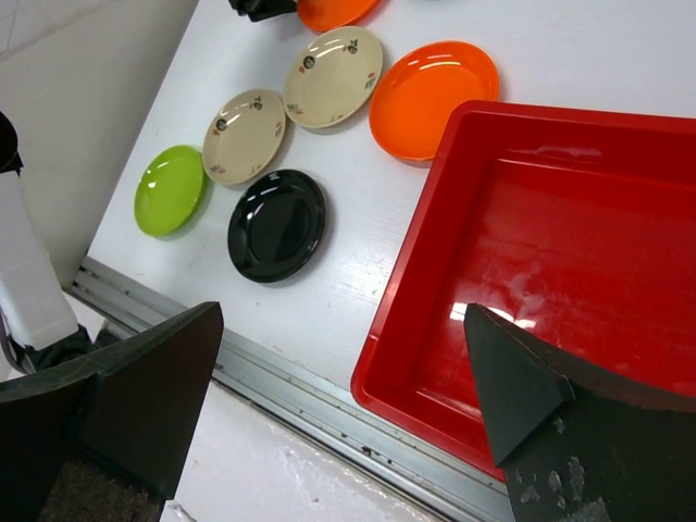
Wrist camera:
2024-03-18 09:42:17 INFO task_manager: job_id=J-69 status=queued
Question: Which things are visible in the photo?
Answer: The photo shows several plates, a red tray, a white table, a metal rail and the dark fingers of a gripper.

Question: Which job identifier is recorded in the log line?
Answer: The job identifier recorded in the log line is J-69.

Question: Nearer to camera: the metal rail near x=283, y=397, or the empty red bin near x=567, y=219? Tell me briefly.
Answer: That would be the empty red bin.

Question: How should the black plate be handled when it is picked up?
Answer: It should be grasped gently by its rim and kept level while it is lifted.

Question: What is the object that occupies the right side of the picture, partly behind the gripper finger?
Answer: A red plastic tray

